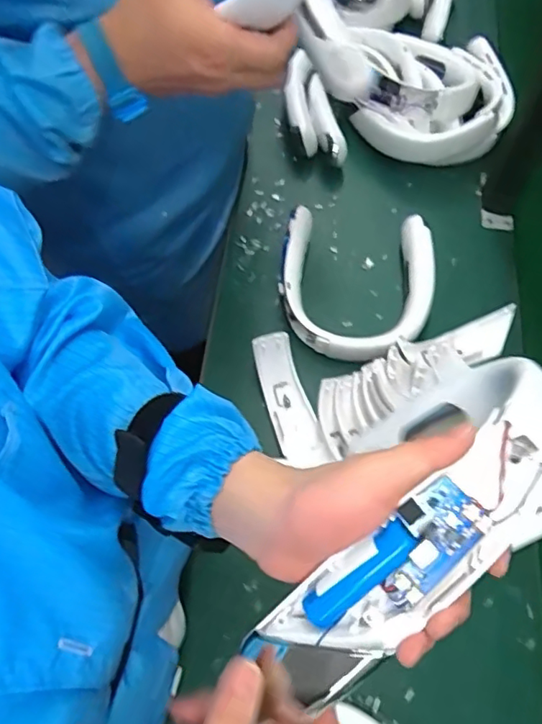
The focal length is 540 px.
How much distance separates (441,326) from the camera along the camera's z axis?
69.0 cm

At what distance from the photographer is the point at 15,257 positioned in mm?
315

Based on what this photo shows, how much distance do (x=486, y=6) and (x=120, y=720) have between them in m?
1.257

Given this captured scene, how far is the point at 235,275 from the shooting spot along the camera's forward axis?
0.730 meters

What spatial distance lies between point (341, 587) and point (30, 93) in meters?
0.377

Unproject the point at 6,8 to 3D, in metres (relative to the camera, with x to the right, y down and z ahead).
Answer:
(-0.201, -0.268, 0.413)

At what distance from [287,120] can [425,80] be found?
21.5cm

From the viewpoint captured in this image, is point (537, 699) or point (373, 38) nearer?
point (537, 699)

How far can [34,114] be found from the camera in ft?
1.259

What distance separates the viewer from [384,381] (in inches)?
23.60

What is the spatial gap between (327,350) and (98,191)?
312 millimetres

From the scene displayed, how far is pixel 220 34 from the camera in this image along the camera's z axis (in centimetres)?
38.2

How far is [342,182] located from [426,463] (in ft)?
2.092

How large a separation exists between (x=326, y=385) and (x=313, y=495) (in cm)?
36.1

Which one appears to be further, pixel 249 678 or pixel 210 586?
pixel 210 586

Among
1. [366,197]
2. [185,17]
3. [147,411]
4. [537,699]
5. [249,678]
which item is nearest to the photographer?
[249,678]

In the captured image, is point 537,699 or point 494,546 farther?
point 537,699

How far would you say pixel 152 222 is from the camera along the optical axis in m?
0.654

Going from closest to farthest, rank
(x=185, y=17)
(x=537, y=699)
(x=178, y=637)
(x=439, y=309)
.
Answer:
1. (x=185, y=17)
2. (x=178, y=637)
3. (x=537, y=699)
4. (x=439, y=309)

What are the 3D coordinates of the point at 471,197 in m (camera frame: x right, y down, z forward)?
(0.287, -0.236, 0.778)

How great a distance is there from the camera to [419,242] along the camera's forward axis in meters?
0.697

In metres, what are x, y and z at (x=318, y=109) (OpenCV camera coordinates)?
(0.070, -0.378, 0.811)

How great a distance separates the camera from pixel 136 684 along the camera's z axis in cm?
38.0
